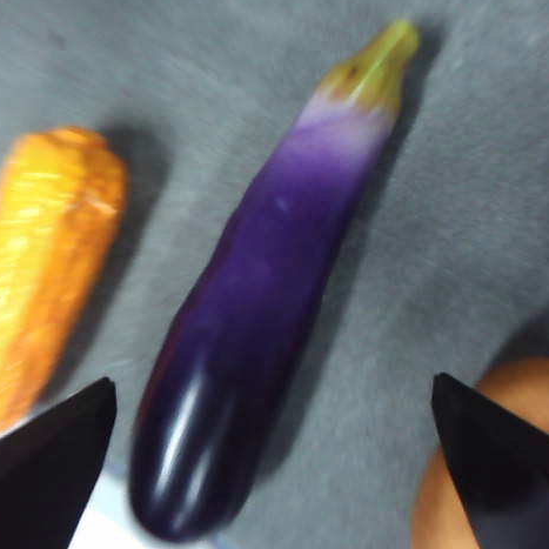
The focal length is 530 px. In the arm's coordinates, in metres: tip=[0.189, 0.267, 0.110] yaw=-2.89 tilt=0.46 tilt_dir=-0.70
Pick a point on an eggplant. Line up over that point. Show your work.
Eggplant: pixel (239, 330)
Where the gripper would land: (339, 339)
Offset right in the image ≈ -0.025 m
Offset up in the image ≈ 0.008 m
Image right, in the arm's axes = (cos(yaw), sin(yaw)) = (cos(-2.89), sin(-2.89)) = (-0.969, -0.249)
Image up, in the arm's axes = (-sin(yaw), cos(yaw)) = (0.249, -0.969)
Move = offset right × image right + offset up × image up = -0.025 × (-0.969, -0.249) + 0.008 × (0.249, -0.969) = (0.026, -0.002) m
Target = tip + move = (0.189, 0.267) + (0.026, -0.002) = (0.215, 0.265) m
Distance to move = √(0.026² + (-0.002)²) = 0.026 m
Lined up before the move (within 0.02 m)? 0.026 ≥ 0.02, so no
